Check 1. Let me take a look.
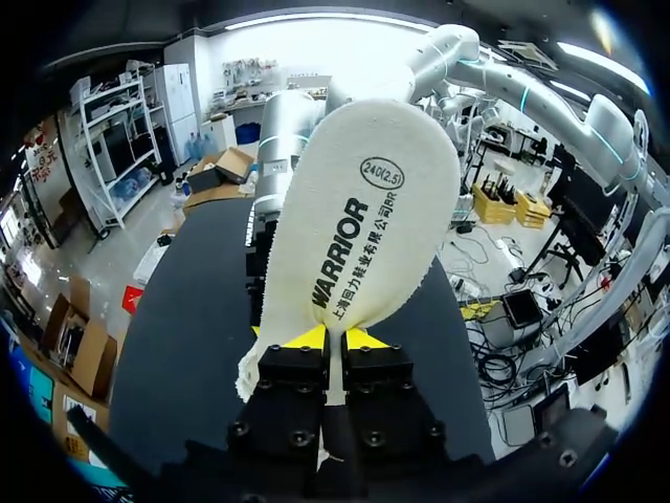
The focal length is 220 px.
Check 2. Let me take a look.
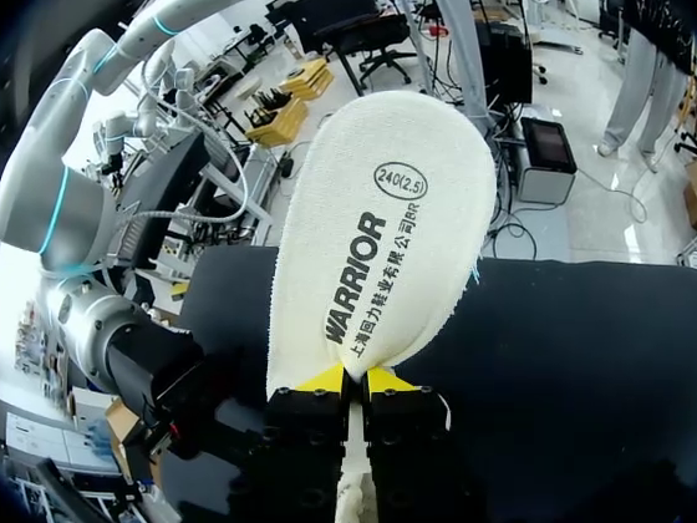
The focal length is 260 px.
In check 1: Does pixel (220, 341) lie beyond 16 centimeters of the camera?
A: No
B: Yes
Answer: B
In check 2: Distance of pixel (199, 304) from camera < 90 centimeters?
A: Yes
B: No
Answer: A
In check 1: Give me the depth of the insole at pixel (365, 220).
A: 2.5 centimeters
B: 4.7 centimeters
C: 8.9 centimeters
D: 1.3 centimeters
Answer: C
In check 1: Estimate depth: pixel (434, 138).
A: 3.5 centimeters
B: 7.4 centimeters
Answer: B
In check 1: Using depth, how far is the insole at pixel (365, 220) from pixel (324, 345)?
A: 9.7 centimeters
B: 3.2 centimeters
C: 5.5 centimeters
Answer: C
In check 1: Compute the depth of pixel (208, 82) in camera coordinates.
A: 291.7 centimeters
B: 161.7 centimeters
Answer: A
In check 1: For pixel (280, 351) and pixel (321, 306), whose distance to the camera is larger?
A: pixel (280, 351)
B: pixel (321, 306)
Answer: B
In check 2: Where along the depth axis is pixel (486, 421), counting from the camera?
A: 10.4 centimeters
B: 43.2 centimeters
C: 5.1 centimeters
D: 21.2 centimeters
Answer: D
